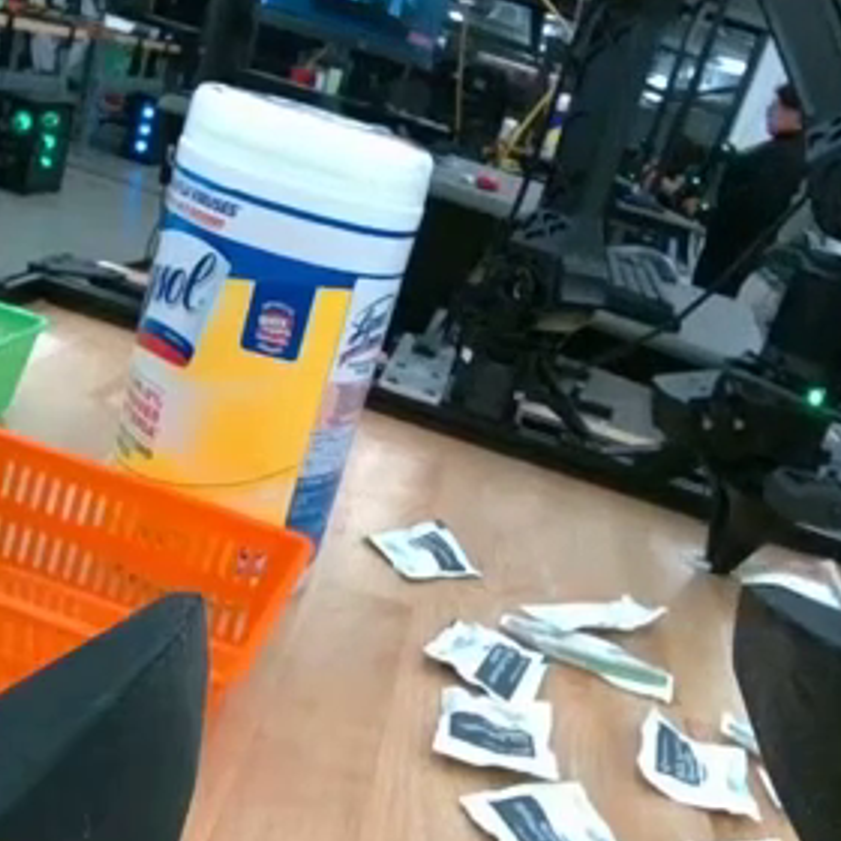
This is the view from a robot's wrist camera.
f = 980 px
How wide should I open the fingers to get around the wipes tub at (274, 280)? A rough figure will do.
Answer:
10 centimetres
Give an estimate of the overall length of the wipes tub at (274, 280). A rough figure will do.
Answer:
16 centimetres
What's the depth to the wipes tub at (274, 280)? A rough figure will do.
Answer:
37 centimetres
